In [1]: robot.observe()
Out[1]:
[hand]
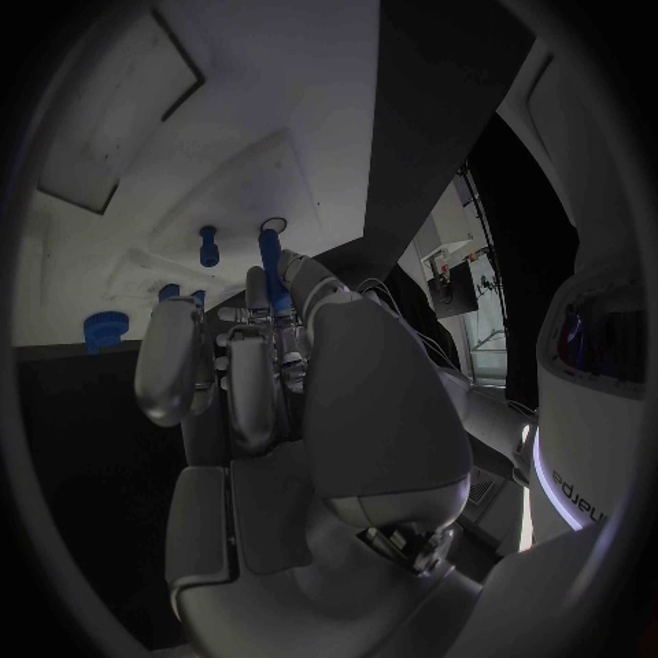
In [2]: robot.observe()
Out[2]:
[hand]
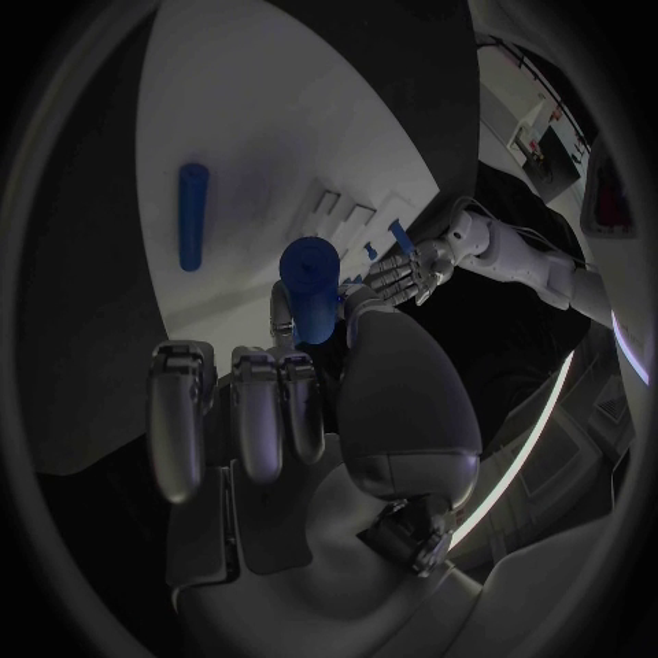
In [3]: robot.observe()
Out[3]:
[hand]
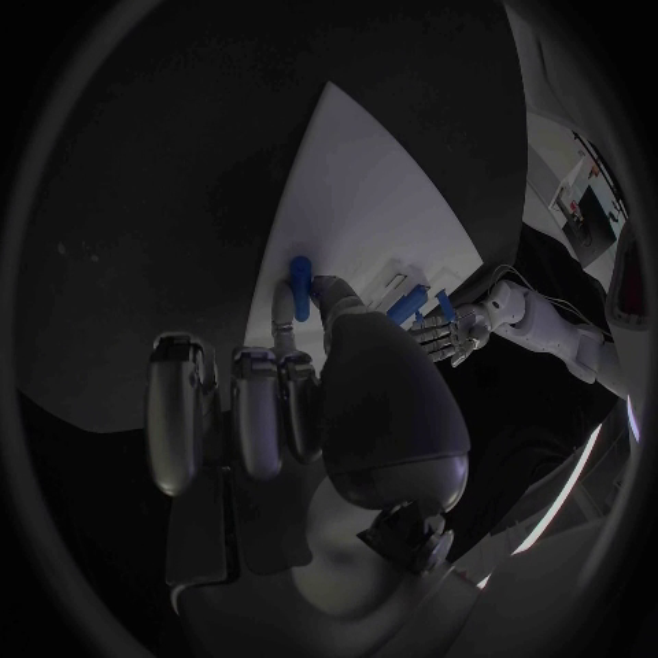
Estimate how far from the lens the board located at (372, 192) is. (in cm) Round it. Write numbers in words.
ten centimetres
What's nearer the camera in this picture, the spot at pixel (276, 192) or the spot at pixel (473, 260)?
the spot at pixel (276, 192)
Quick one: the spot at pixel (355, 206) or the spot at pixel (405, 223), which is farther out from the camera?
the spot at pixel (405, 223)
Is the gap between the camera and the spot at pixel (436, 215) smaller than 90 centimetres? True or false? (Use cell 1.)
false
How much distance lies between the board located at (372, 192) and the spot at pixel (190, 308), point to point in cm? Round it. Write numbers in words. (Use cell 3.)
fourteen centimetres
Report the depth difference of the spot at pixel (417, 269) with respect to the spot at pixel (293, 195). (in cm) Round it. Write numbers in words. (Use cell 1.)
one hundred forty centimetres
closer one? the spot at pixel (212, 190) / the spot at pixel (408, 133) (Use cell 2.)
the spot at pixel (212, 190)
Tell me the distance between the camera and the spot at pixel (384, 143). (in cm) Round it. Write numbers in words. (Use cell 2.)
twelve centimetres
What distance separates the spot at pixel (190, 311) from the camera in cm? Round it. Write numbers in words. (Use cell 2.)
fourteen centimetres
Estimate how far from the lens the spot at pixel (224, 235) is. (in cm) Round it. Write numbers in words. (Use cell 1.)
twelve centimetres
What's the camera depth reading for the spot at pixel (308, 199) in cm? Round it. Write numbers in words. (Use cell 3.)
nine centimetres
